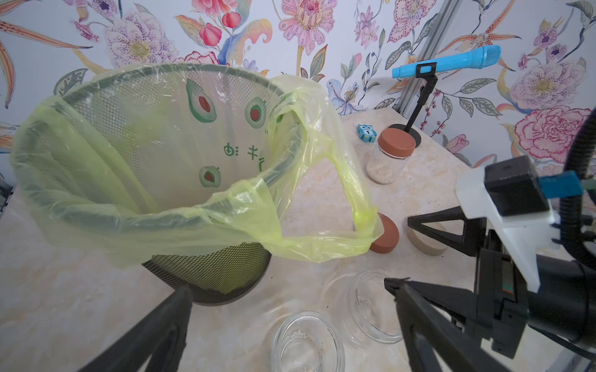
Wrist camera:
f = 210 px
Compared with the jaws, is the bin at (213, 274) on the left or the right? I'd say left.
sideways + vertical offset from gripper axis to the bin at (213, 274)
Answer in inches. Shift 4 inches left and 5 inches down.
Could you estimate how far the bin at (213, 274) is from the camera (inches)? I'd estimate 10 inches.
